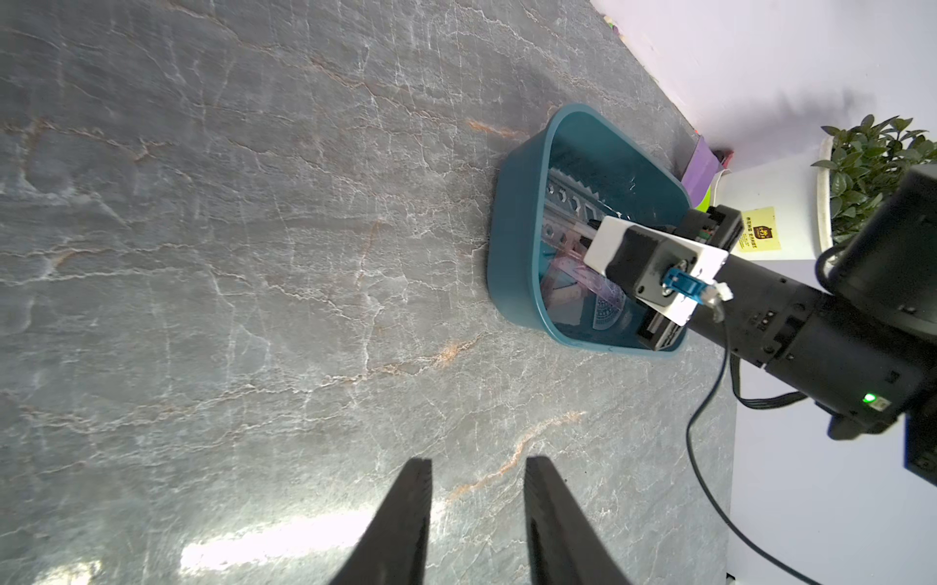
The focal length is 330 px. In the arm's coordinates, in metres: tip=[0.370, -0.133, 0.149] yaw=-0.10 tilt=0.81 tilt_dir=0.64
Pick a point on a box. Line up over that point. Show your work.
Box: pixel (511, 243)
Spot straight below the gripper: (338, 386)
Error right in the image ≈ 0.103 m
Error up in the image ≈ 0.086 m
Image right, in the arm's axes = (cos(yaw), sin(yaw)) = (cos(-0.10), sin(-0.10)) = (0.995, -0.100)
Image up, in the arm's axes = (-sin(yaw), cos(yaw)) = (0.100, 0.995)
Move = error right × image right + error up × image up = 0.103 × (0.995, -0.100) + 0.086 × (0.100, 0.995) = (0.111, 0.075) m
New position = tip + move = (0.370, -0.133) + (0.111, 0.075) = (0.481, -0.058) m
Length of the move = √(0.111² + 0.075²) = 0.134 m
Already lined up (within 0.02 m)? 0.134 ≥ 0.02, so no
